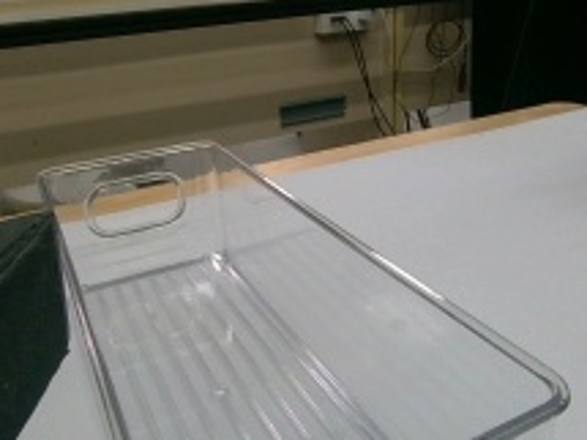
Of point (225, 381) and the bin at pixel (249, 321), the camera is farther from the bin at pixel (249, 321).
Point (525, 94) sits 154.3 cm from the camera.
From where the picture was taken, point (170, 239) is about 35.2 cm away.
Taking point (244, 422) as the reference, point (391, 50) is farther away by 149.1 cm.
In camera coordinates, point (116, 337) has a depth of 29.6 cm.
